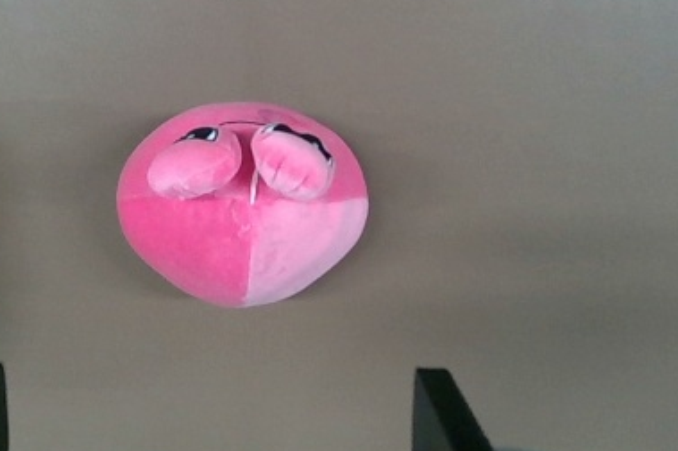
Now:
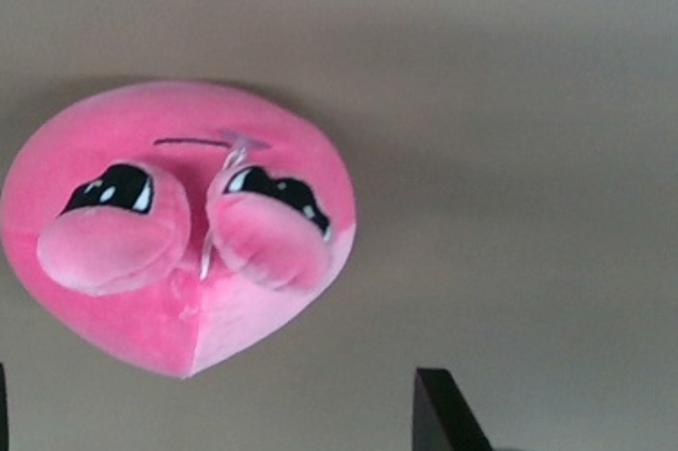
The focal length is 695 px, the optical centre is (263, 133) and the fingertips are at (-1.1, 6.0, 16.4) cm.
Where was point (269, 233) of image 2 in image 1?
[289, 152]
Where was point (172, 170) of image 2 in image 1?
[230, 130]
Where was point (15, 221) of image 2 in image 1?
[128, 191]
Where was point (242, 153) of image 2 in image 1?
[276, 121]
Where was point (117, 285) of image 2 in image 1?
[196, 180]
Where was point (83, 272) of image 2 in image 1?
[175, 172]
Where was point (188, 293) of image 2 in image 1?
[243, 216]
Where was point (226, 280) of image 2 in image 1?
[268, 206]
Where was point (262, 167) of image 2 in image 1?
[288, 126]
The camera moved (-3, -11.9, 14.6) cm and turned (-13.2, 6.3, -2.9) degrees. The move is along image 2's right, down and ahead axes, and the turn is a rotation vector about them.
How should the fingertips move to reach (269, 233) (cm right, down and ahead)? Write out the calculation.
In image 1: (289, 152)
Lens distortion: small
With the camera's turn undone = (289, 152) rotated by (13.2, -6.3, 2.9) degrees = (215, -11)
Disparity in y = -11 - 233 = -244 px
Pixels from centre = -11 - 133 = -144 px
Depth = (focal length × move down - pixels from centre × move ahead) / disparity = (695 × (-11.9) - (-144) × 14.6) / (-244) = (-8270.5 - (-2102.4)) / (-244) = -6168.1 / (-244) = 25.3 cm
Right of the camera = (x - centre x) × depth / focal length = (269 - 263) × 25.3 / 695 = 0.2 cm
Down from the camera = (y - centre y) × depth / focal length = (233 - 133) × 25.3 / 695 = 3.6 cm
Offset = (right, down, depth) - fingertips = (0.2, 3.6, 25.3) - (-1.1, 6.0, 16.4) = (1.3, -2.4, 8.9) cm
Would closing now pinch that exact spot? no
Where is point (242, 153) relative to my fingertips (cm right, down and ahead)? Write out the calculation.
In image 1: (276, 121)
Lens distortion: small
With the camera's turn undone = (276, 121) rotated by (13.2, -6.3, 2.9) degrees = (203, -44)
Disparity in y = -44 - 153 = -197 px
Pixels from centre = -44 - 133 = -177 px
Depth = (focal length × move down - pixels from centre × move ahead) / disparity = (695 × (-11.9) - (-177) × 14.6) / (-197) = (-8270.5 - (-2584.2)) / (-197) = -5686.3 / (-197) = 28.9 cm
Right of the camera = (x - centre x) × depth / focal length = (242 - 263) × 28.9 / 695 = -0.9 cm
Down from the camera = (y - centre y) × depth / focal length = (153 - 133) × 28.9 / 695 = 0.8 cm
Offset = (right, down, depth) - fingertips = (-0.9, 0.8, 28.9) - (-1.1, 6.0, 16.4) = (0.2, -5.2, 12.5) cm
Would closing now pinch that exact spot? no
